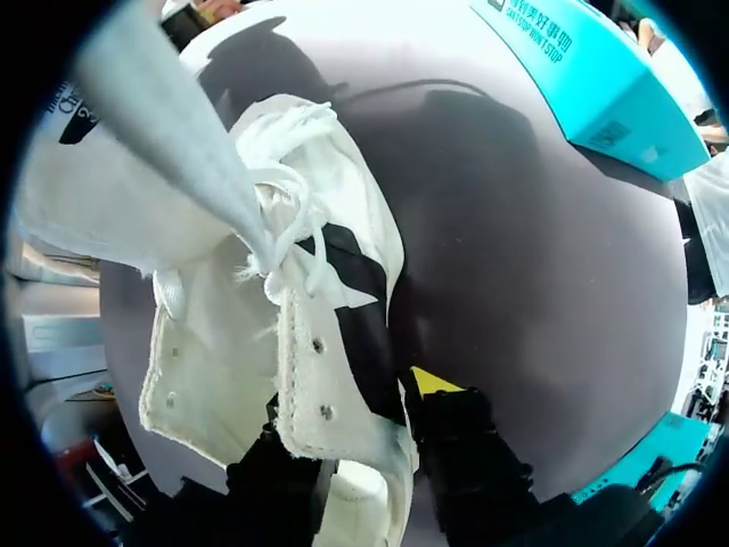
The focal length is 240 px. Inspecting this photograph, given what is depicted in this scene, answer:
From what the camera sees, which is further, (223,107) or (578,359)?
(223,107)

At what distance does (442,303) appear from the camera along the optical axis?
15.2 cm

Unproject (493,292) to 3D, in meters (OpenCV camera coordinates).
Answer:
(0.077, 0.008, 0.151)

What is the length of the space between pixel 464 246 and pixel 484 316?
4.9 cm

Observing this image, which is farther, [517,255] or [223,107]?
[223,107]

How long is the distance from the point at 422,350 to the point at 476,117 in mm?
195

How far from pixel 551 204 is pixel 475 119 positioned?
97mm

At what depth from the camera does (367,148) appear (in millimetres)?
162

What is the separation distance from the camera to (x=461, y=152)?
0.521 ft

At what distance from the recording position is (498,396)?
0.145 meters

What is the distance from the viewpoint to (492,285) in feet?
0.496

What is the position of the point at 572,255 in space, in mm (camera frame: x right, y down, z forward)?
(157, -20, 150)

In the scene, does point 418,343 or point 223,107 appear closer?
point 418,343

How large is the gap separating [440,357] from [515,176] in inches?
5.90

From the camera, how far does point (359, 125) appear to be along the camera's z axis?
0.163 m

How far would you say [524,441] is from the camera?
141mm

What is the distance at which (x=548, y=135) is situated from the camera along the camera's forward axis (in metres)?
0.157

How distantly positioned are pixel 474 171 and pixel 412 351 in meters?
0.137

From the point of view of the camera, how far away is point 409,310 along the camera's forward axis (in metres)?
0.153

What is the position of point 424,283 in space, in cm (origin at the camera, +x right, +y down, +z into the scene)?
(2.8, 0.2, 15.3)

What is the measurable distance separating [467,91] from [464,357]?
231 millimetres
